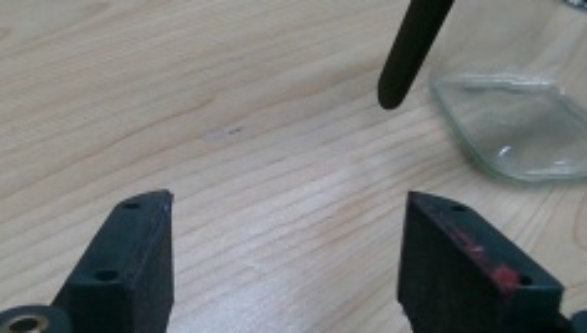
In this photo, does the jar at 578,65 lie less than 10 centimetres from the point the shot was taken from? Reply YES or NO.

NO.

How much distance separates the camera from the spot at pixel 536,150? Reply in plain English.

The range from the camera to the spot at pixel 536,150 is 21.7 centimetres.

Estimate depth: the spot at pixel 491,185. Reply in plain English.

Looking through the camera, the spot at pixel 491,185 is about 20.1 centimetres away.

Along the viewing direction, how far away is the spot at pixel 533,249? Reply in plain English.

Looking through the camera, the spot at pixel 533,249 is about 18.0 centimetres away.

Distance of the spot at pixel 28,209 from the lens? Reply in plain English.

Along the camera's viewing axis, the spot at pixel 28,209 is 16.2 centimetres out.

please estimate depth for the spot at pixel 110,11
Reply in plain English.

The camera sees the spot at pixel 110,11 at a depth of 26.0 centimetres.

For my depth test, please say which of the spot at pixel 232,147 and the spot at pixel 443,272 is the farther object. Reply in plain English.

Between the spot at pixel 232,147 and the spot at pixel 443,272, the object deeper in the scene is the spot at pixel 232,147.

